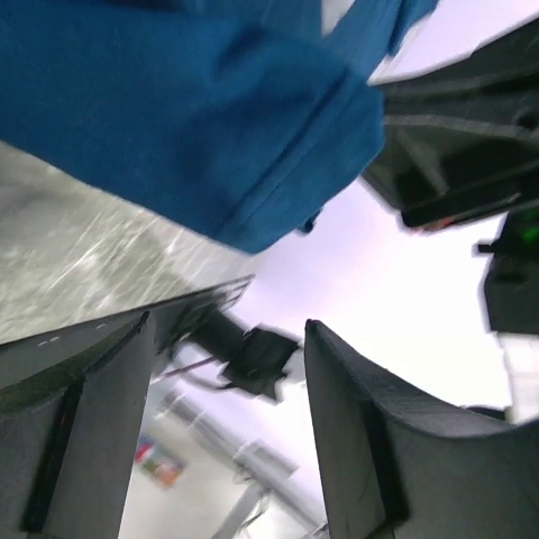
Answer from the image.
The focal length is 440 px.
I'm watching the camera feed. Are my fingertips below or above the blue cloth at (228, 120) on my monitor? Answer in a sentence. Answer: In the image, the fingertips are below the blue cloth at (228, 120).
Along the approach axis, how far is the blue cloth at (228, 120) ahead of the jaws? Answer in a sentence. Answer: The fingertips would come level with the blue cloth at (228, 120) after a forward move of 36 mm.
